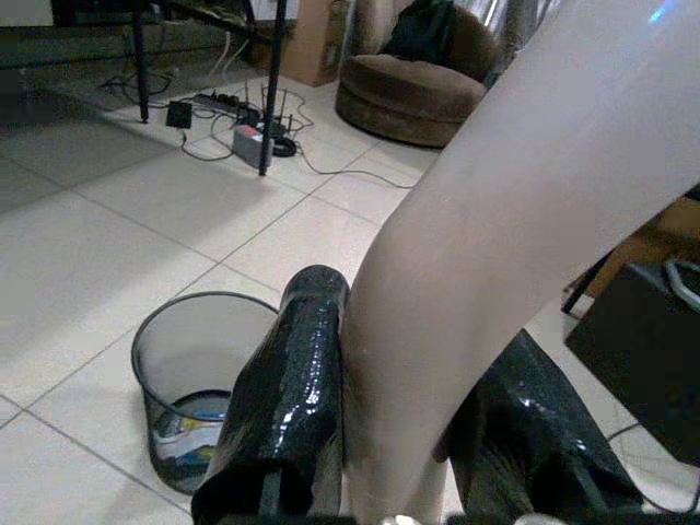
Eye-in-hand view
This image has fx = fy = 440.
**distance the spot at (642, 217) and the spot at (81, 418)
I need it in millimetres.**
893 mm.

**What's the camera's distance to the spot at (683, 179)? I need it in millimetres.**
74 mm.

**I'd like to know which is nearer the camera: the spot at (667, 341) or the spot at (374, 365).**
The spot at (374, 365).

**How far does the camera sit from the spot at (81, 418)? I need it in millimetres.**
755 mm.

**Depth reading at the spot at (642, 217)? I need it in millimetres.**
78 mm.

**For this image, determine the depth of the spot at (216, 253). I need it in millimetres.**
1155 mm.

**Depth to the spot at (256, 313), please. I need it in millimetres.**
709 mm.

